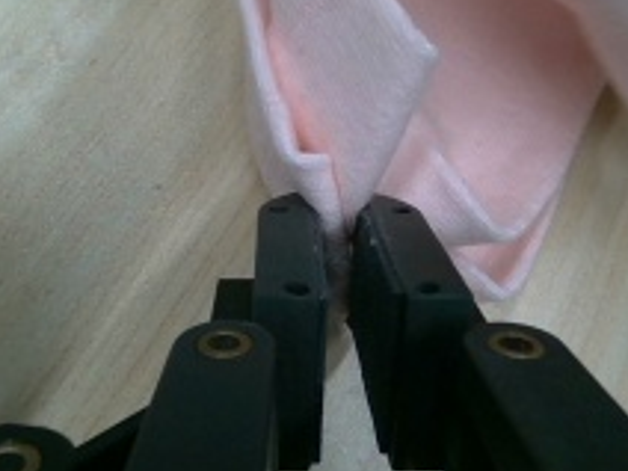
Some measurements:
What depth does the camera see point x=99, y=306 at (centimetres)?

11

Straight-line distance, point x=63, y=205 to point x=238, y=78 (centimetres)?

4

How far off is point x=194, y=315 from whoever took this picture (centimetres)?

11

For the log: distance between point x=179, y=60 and point x=194, y=315 (centimetres)?

5

Can you tell how far point x=238, y=78 is from the camera (centimetres)?

12

